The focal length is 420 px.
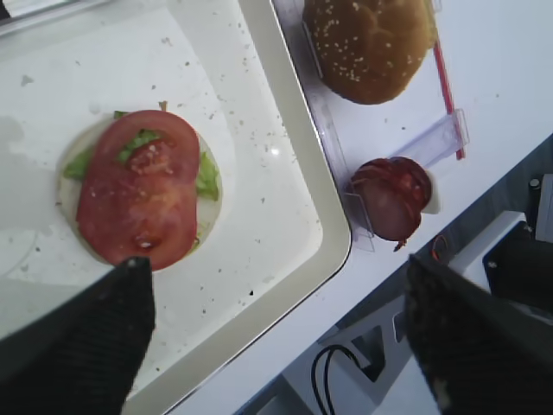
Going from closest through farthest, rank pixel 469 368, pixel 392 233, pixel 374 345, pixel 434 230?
1. pixel 469 368
2. pixel 392 233
3. pixel 434 230
4. pixel 374 345

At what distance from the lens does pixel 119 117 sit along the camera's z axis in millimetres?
249

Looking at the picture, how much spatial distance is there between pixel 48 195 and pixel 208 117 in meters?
0.107

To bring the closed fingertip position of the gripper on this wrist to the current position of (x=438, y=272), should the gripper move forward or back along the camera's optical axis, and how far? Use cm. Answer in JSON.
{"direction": "back", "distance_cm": 1.8}

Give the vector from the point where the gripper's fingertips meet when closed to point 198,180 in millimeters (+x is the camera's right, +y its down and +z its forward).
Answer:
(-50, -32, 138)

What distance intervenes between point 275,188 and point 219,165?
49 millimetres

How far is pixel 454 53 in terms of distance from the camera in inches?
16.51

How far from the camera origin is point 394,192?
30.2cm

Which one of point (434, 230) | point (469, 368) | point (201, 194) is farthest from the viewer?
point (434, 230)

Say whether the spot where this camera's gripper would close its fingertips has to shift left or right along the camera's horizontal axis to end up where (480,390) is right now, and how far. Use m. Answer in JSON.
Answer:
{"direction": "right", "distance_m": 0.039}

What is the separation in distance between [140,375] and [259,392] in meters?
0.103

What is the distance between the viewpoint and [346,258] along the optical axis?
0.334m

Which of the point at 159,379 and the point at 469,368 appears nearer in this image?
the point at 469,368

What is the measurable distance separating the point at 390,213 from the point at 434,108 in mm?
156

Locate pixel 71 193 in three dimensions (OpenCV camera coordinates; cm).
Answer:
(-11.2, 0.3, 23.1)

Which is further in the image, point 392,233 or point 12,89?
point 392,233

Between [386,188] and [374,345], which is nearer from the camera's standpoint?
[386,188]

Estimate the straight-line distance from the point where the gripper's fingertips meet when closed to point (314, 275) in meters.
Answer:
0.215

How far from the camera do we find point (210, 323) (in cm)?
30.1

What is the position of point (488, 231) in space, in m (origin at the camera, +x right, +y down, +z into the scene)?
(0.230, 0.048, 0.466)

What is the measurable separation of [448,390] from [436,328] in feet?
0.044

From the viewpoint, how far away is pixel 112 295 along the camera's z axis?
0.096 m

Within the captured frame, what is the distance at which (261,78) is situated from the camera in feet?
0.992

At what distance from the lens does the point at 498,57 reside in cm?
46.1

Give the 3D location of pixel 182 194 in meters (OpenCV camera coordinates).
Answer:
(-0.055, 0.004, 0.247)

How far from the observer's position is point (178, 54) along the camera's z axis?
10.54 inches

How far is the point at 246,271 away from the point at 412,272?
209 mm
